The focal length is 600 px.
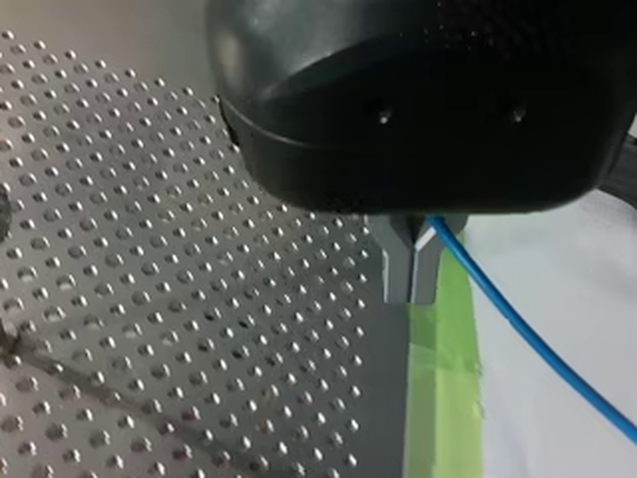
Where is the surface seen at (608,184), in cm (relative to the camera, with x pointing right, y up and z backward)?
(26.5, 5.0, -53.8)

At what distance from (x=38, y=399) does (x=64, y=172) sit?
0.14 m

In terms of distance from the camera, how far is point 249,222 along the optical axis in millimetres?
404

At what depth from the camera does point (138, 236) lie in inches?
14.69

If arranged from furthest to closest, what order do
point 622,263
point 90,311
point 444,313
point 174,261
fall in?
point 622,263 > point 444,313 > point 174,261 > point 90,311

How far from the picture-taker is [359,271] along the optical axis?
0.41 m

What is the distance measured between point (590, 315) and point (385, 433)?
20.0 cm

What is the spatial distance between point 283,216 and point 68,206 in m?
0.13

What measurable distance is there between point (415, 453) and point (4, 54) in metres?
0.36

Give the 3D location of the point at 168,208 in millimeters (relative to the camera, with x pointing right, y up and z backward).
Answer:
(-94, 19, -390)

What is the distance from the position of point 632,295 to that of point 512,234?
111 millimetres

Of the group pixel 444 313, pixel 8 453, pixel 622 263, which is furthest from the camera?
pixel 622 263

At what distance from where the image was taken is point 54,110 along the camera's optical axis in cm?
40.9

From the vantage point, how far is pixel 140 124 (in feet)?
1.39

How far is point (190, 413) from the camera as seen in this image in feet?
1.06

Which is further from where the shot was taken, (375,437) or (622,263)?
(622,263)

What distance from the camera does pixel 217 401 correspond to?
0.33m

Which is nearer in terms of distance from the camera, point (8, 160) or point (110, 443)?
point (110, 443)

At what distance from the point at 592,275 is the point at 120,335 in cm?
35.1

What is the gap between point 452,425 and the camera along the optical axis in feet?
1.19

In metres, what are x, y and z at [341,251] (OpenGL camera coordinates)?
(0.016, -0.009, -0.410)

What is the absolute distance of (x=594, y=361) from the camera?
420 millimetres

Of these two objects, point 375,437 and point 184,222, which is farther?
point 184,222
